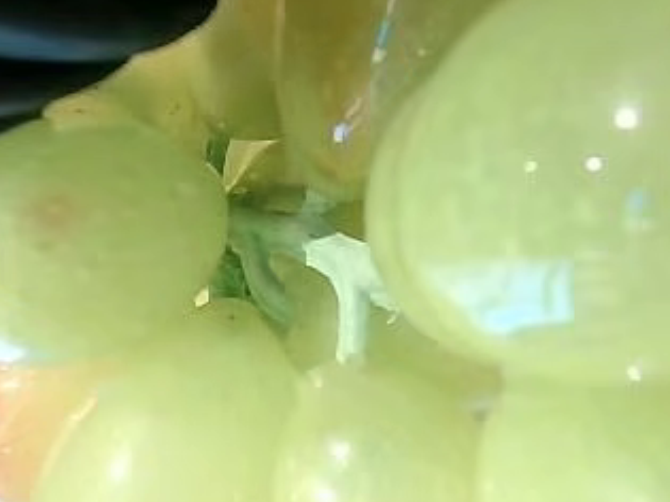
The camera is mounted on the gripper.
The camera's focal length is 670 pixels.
In camera coordinates, the surface at (375, 188) has a depth of 3 inches.
In this image, the depth of the surface at (647, 358) is roughly 2 inches.
Measured point to point, the surface at (507, 228) and the surface at (71, 456) are 2 inches apart.
The distance between the camera and the surface at (507, 228) comes out to 2 inches.
In the depth comparison of the surface at (71, 456) and the surface at (658, 30), the closer one is the surface at (658, 30).
The distance from the camera to the surface at (590, 235) is 2 inches.
Looking through the camera, the surface at (60, 345) is about 3 inches away.
